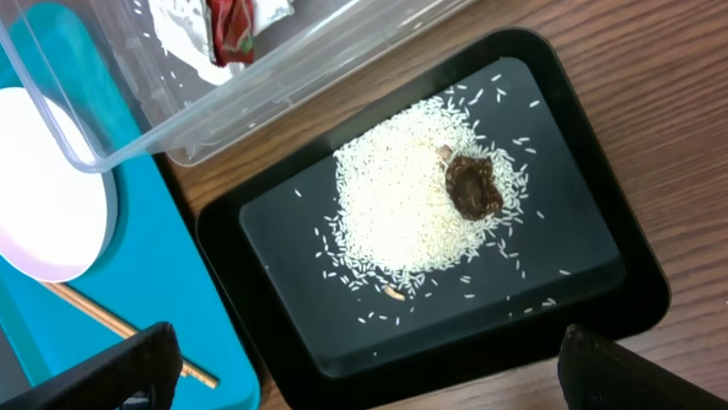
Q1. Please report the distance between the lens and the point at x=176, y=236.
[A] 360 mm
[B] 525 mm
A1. A

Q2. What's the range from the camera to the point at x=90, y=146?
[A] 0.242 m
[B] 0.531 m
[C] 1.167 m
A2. A

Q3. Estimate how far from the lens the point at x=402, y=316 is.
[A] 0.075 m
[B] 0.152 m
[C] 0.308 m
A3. C

